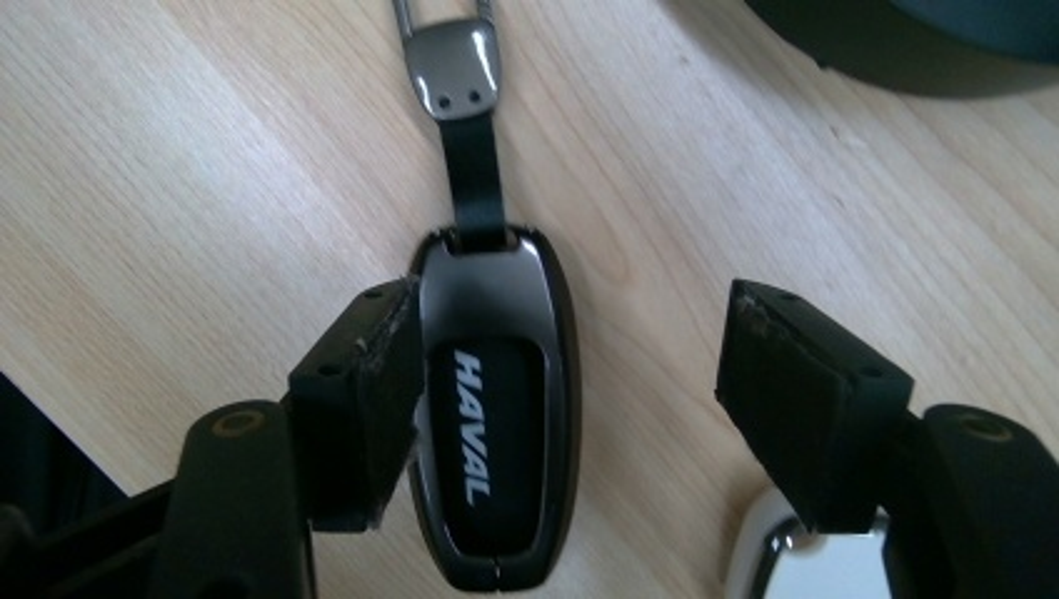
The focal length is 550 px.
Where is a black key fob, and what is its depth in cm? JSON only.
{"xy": [498, 415], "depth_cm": 12.1}
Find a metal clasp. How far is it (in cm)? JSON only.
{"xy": [450, 48], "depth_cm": 11.5}
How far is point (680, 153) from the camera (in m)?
0.13
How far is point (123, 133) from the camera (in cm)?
12.6
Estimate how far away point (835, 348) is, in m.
0.07
